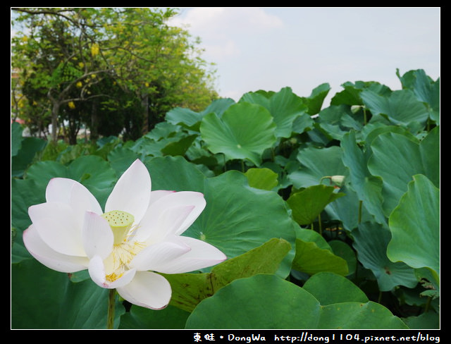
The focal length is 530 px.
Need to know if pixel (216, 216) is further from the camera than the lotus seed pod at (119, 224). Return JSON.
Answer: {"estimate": true}
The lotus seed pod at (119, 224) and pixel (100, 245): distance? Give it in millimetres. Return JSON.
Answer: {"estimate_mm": 36}
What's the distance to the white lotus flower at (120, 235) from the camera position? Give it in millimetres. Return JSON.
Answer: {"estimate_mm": 626}
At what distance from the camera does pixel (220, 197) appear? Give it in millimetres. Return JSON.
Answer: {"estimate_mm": 921}
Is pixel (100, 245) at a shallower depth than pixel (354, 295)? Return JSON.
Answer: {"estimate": true}
